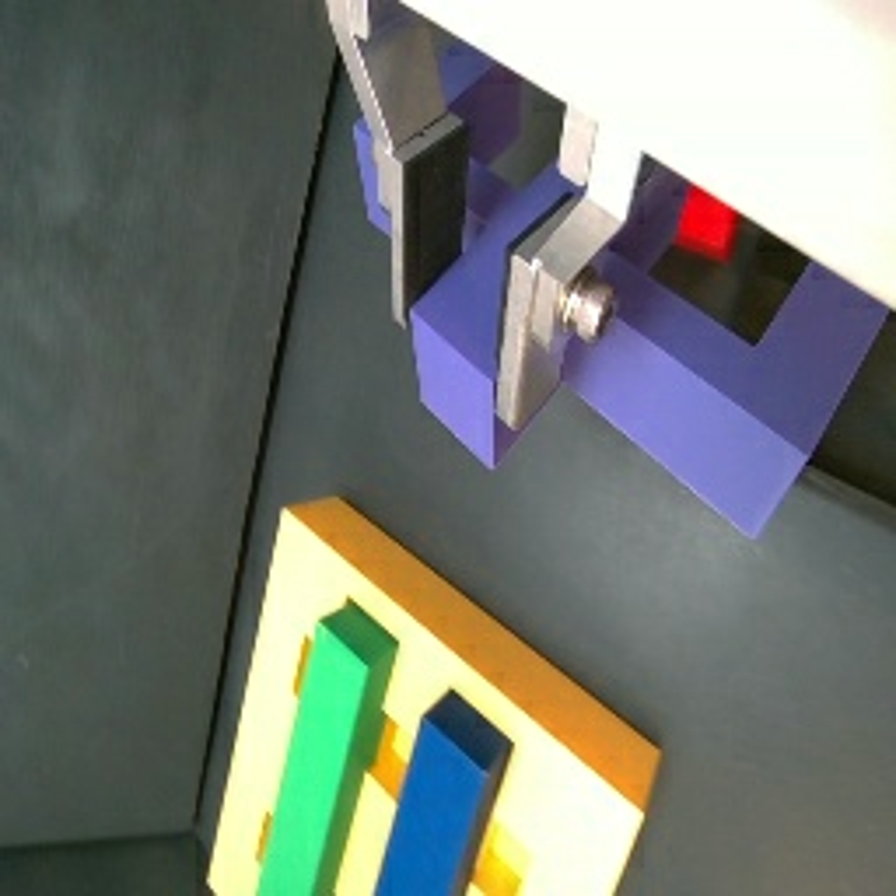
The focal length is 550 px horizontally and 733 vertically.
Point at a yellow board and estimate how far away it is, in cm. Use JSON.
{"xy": [575, 796], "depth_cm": 25.2}
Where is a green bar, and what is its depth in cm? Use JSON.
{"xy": [337, 733], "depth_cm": 28.7}
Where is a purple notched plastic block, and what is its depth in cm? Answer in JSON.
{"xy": [736, 421], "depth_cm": 13.9}
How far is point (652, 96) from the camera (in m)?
0.070
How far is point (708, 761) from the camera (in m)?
0.272
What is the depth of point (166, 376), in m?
0.380
